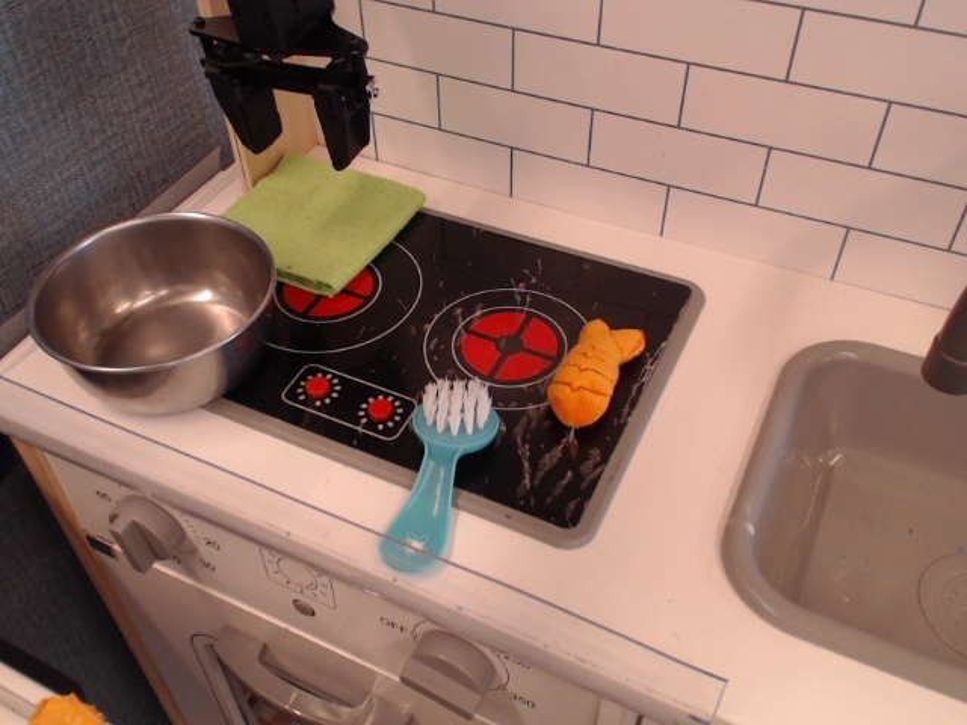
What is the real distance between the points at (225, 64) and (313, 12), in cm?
5.5
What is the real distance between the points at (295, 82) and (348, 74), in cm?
3.2
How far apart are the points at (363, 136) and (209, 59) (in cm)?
8.6
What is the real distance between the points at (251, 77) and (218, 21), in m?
0.032
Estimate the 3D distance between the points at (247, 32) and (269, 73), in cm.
2.6
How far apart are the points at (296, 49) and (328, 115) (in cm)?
3.4
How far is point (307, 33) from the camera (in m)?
0.447
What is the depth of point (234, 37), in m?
0.454
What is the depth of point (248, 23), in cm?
43.7
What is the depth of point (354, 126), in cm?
47.7
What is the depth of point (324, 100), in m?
0.447
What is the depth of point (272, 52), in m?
0.442
